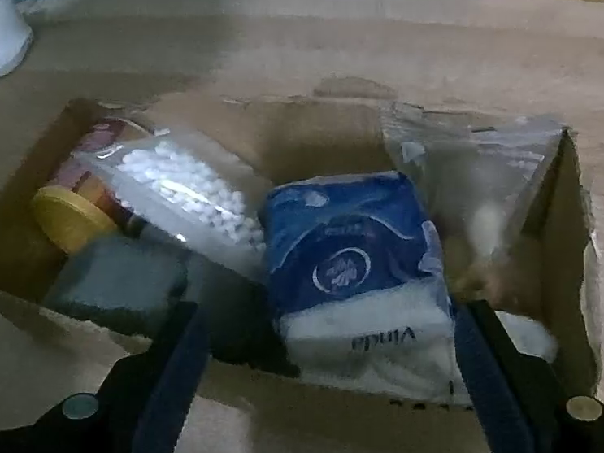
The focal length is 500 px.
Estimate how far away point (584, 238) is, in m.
0.151
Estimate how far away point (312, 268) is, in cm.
16.0
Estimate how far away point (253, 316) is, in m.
0.180
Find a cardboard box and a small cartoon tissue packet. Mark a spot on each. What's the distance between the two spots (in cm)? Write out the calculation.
Cardboard box: pixel (286, 141), depth ≈ 23.2 cm
Small cartoon tissue packet: pixel (354, 252), depth ≈ 16.4 cm
Offset across the image ≈ 5.0 cm
Depth offset = 23.2 − 16.4 = 6.8 cm
Total distance = √(offset across the image² + depth offset²) = √(5.0² + 6.8²) = 8.4 cm
